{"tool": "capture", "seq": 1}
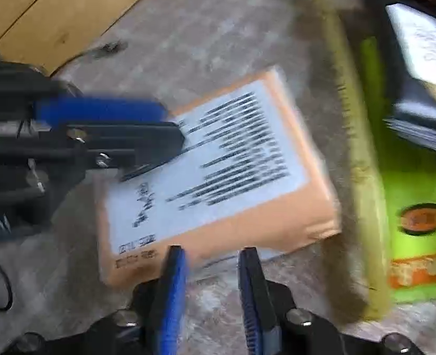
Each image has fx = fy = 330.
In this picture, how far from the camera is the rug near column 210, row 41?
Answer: 26.3 cm
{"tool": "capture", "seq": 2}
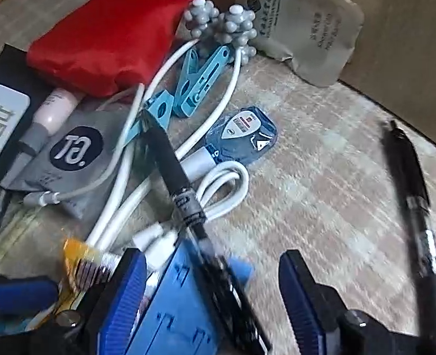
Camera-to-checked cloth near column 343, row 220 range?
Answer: 16.0 cm
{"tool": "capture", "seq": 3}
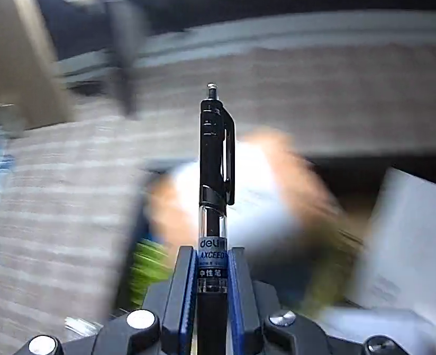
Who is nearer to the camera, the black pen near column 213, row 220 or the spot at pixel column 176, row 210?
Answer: the black pen near column 213, row 220
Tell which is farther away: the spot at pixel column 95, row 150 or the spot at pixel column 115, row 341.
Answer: the spot at pixel column 95, row 150
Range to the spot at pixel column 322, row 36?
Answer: 44.4 cm
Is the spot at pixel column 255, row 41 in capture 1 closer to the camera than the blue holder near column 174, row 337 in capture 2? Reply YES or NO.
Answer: NO
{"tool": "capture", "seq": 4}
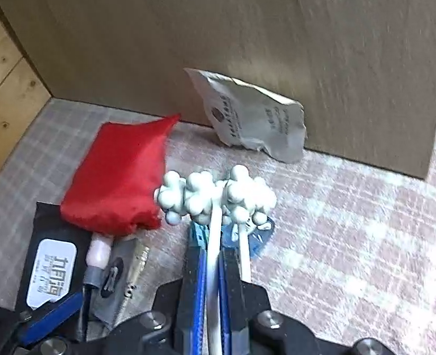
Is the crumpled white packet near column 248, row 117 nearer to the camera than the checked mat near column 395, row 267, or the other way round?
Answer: the checked mat
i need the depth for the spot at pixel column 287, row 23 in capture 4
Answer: 19.2 cm
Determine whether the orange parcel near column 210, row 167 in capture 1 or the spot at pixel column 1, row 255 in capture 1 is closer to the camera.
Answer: the orange parcel near column 210, row 167 in capture 1
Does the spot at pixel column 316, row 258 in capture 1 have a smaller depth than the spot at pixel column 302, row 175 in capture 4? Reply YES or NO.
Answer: YES
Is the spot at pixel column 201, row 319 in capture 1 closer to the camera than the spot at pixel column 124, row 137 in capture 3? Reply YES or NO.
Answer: YES
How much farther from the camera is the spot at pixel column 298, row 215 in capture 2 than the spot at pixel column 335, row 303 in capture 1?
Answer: 2.2 cm
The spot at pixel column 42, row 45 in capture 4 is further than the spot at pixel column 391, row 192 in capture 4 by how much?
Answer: 17.2 cm
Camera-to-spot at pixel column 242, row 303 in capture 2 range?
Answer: 13.4 cm
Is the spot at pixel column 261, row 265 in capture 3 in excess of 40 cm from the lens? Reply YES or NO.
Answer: NO
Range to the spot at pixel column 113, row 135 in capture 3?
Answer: 41.2 cm
